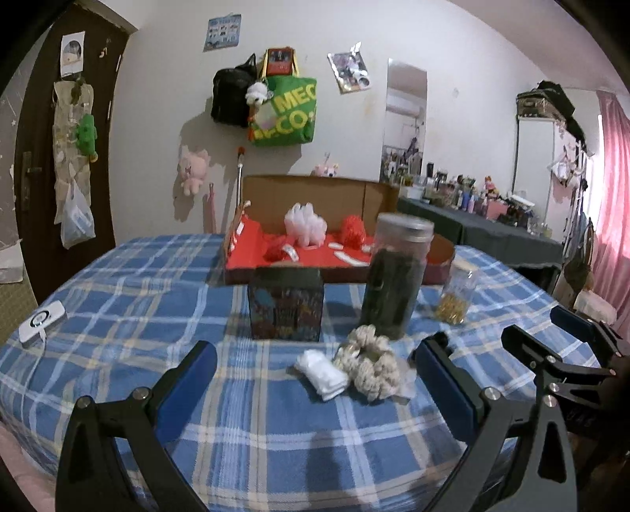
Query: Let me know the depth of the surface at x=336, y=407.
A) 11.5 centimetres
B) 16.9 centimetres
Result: B)
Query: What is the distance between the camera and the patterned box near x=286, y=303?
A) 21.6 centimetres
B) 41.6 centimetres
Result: A)
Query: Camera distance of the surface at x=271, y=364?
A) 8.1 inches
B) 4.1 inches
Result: A)
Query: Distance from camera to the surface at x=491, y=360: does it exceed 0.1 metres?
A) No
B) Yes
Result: B)
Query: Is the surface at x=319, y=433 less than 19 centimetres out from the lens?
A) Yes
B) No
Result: A)
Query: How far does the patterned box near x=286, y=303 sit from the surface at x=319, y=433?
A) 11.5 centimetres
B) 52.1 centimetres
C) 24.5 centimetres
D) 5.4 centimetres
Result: A)
